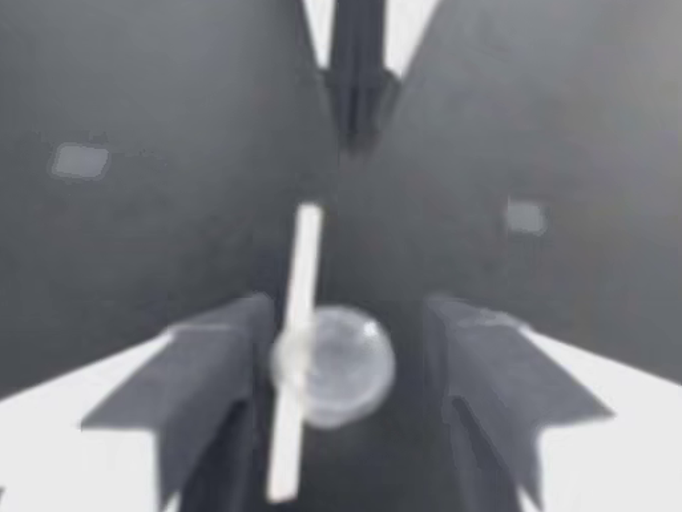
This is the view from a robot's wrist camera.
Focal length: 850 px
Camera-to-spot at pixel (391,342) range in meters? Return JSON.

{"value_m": 0.358}

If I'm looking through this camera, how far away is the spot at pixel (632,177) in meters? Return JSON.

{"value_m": 0.430}

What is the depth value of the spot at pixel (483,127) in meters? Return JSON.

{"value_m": 0.440}

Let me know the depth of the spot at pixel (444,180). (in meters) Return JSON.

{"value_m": 0.416}

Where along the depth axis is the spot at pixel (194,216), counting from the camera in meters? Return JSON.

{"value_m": 0.387}

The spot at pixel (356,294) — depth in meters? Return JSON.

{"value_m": 0.371}

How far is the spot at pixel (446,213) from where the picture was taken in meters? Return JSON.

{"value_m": 0.403}

